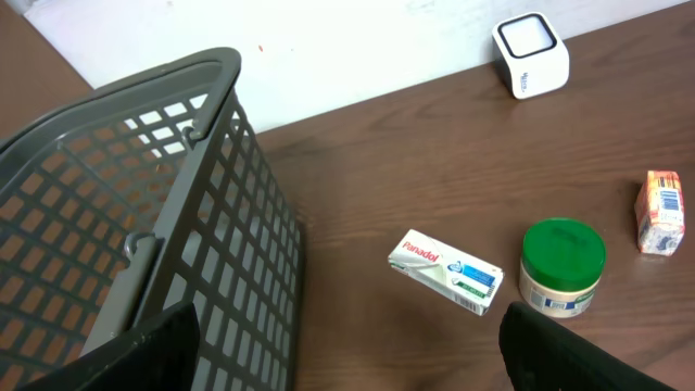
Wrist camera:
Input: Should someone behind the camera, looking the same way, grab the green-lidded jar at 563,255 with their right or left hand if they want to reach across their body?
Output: Left
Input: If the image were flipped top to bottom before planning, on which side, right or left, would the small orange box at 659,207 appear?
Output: Right
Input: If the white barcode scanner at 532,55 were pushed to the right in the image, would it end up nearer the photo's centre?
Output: No
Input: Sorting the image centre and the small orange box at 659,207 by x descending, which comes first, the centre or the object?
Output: The object
